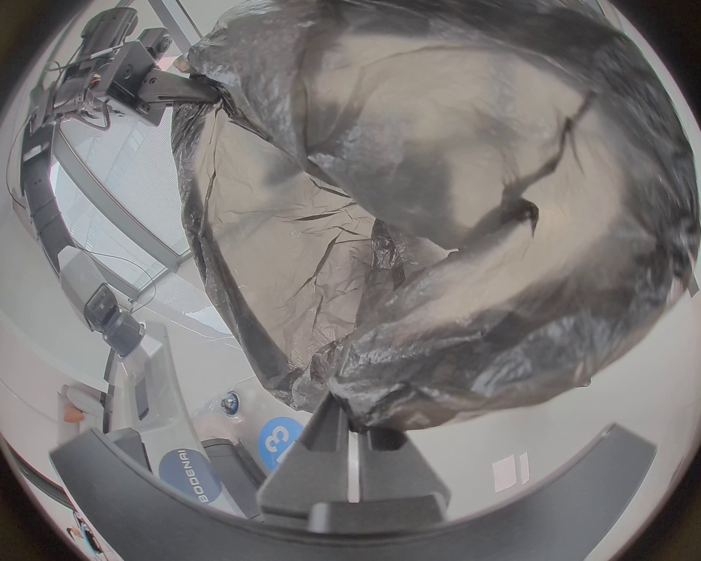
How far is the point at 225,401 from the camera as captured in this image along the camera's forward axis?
0.287 metres

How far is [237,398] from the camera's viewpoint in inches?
11.57

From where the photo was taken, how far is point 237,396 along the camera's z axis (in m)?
0.297
